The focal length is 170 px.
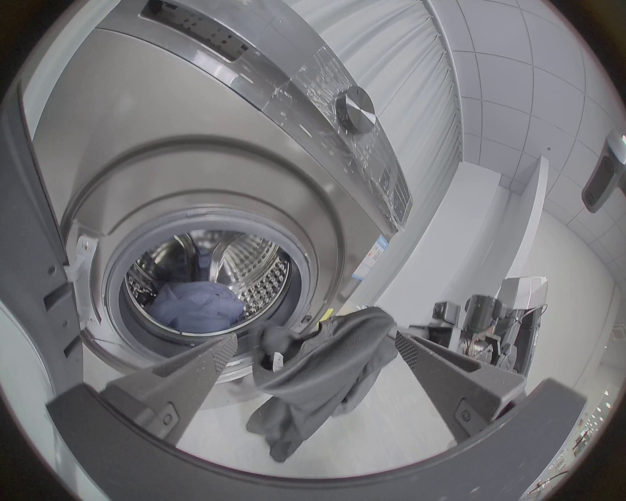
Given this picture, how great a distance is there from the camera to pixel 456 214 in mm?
2017

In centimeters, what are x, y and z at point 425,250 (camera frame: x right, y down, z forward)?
(166.5, -0.8, 219.1)

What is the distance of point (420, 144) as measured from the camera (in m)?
1.20

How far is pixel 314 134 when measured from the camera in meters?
0.16

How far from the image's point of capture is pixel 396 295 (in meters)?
2.29

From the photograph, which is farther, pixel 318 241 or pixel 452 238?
pixel 452 238

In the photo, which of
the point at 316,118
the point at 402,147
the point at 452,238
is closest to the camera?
the point at 316,118

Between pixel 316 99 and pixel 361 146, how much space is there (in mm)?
89

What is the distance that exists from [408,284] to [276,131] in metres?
2.61

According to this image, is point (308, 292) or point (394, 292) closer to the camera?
point (308, 292)

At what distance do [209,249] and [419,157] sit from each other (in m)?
1.76

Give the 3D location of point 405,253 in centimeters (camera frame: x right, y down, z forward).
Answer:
(128.1, 3.7, 214.7)

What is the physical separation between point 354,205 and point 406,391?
5.123ft

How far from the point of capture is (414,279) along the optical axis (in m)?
2.21

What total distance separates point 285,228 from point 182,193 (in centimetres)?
12.8

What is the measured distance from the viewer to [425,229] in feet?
7.27

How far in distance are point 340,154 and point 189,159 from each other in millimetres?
167

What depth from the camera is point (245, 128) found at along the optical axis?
0.13 m

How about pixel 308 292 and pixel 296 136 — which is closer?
pixel 296 136

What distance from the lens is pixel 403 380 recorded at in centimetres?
111.8

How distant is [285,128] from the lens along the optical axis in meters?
0.14

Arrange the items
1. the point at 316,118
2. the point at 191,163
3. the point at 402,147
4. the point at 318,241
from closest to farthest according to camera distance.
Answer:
the point at 191,163 < the point at 316,118 < the point at 318,241 < the point at 402,147

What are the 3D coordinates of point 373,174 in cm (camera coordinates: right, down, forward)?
(9.3, -11.5, 23.4)
